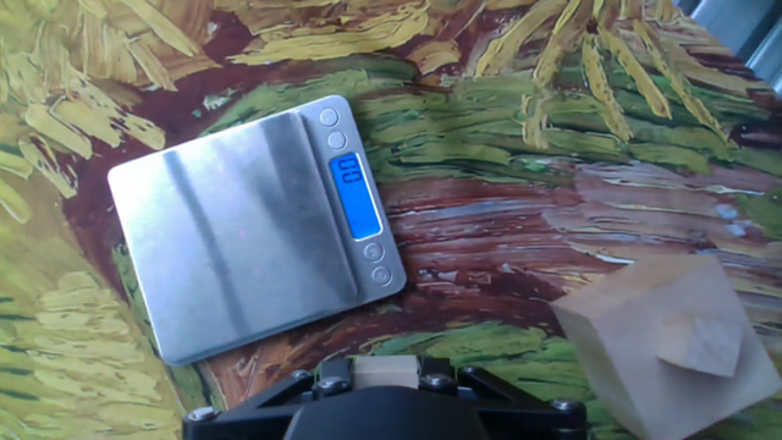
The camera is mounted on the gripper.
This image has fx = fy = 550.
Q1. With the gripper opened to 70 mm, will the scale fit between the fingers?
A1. Nope.

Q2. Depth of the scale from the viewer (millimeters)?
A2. 272 mm.

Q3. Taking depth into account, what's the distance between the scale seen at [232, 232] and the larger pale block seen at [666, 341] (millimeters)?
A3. 197 mm.

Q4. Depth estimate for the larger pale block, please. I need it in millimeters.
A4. 213 mm.

